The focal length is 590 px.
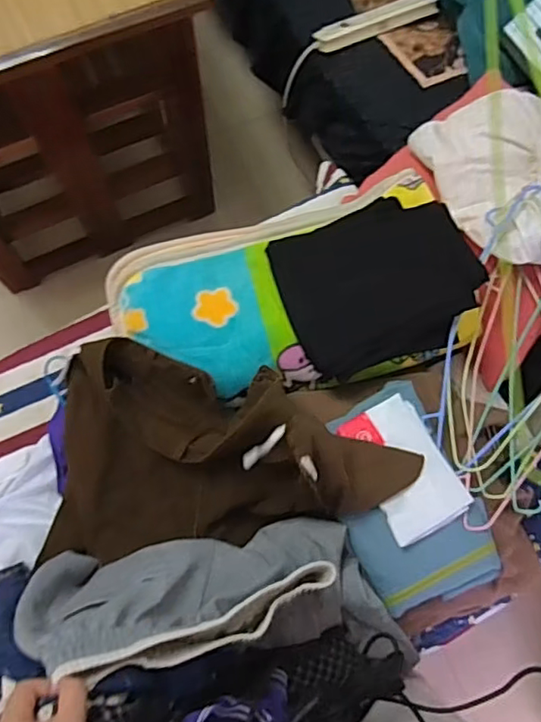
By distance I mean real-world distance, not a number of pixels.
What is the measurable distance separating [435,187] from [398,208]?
0.354ft

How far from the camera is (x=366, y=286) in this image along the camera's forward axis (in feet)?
2.879

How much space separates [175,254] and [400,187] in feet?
1.230

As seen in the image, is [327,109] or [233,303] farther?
[327,109]

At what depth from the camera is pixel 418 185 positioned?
0.955m

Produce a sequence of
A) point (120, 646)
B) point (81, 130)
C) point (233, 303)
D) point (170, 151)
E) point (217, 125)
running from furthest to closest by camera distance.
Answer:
point (217, 125) → point (170, 151) → point (81, 130) → point (233, 303) → point (120, 646)

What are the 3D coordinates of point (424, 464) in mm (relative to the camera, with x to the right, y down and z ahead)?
(214, 143, 826)

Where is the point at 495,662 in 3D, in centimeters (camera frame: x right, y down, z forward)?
(46.6, 62.4, 123.8)

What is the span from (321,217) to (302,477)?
16.92 inches

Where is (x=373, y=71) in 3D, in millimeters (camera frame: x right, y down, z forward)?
(211, -596, 1212)

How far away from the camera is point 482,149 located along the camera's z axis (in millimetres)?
951

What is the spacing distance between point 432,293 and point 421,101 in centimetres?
54.1

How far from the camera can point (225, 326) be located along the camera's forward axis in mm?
881

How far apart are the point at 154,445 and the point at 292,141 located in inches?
35.32

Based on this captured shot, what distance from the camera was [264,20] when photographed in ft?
4.205

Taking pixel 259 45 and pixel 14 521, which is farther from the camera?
pixel 259 45

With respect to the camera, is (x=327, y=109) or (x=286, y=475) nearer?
(x=286, y=475)

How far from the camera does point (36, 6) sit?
2.840 ft

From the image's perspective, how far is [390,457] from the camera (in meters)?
0.809

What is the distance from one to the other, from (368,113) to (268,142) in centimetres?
45.9

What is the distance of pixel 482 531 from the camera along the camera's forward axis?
81.8cm

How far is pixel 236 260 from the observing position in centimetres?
89.5

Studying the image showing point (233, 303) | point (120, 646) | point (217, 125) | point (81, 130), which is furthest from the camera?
point (217, 125)
